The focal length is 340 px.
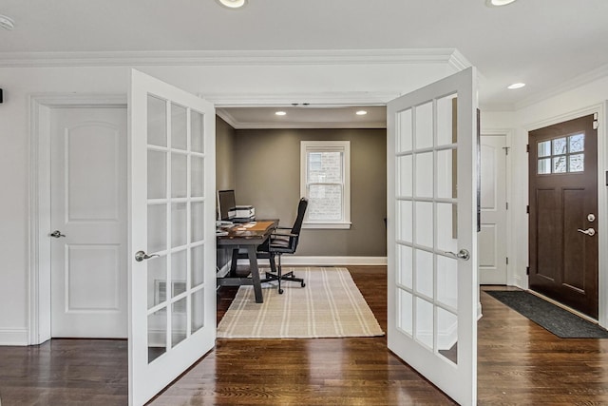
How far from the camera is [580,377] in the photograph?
86.0 inches

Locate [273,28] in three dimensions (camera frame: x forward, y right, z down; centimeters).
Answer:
(223, -20, -115)

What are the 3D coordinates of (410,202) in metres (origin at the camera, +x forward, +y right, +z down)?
(2.38, 0.75, -0.01)

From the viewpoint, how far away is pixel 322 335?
2850 millimetres

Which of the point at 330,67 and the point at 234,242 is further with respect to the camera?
the point at 234,242

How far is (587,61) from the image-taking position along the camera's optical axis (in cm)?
284

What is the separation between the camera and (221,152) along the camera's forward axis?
4.69 m

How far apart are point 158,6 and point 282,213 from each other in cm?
388

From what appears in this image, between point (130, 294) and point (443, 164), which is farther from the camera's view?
point (443, 164)

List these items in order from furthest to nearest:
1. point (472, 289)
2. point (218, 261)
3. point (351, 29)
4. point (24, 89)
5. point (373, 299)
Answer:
point (218, 261)
point (373, 299)
point (24, 89)
point (351, 29)
point (472, 289)

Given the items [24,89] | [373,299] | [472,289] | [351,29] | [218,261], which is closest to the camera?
[472,289]

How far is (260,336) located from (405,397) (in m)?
1.28

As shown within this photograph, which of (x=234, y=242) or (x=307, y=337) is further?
(x=234, y=242)

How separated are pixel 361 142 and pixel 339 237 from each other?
5.25 feet

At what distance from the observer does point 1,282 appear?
266 cm

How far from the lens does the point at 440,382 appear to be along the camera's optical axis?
6.71 ft

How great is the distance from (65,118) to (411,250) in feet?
9.45

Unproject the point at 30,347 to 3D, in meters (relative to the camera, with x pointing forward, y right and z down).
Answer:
(2.62, -2.10, 1.11)

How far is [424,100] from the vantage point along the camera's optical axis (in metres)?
2.15

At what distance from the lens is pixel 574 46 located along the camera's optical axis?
2535 mm

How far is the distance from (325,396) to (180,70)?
251 centimetres

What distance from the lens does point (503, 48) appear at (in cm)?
254

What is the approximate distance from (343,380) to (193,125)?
1.96 meters
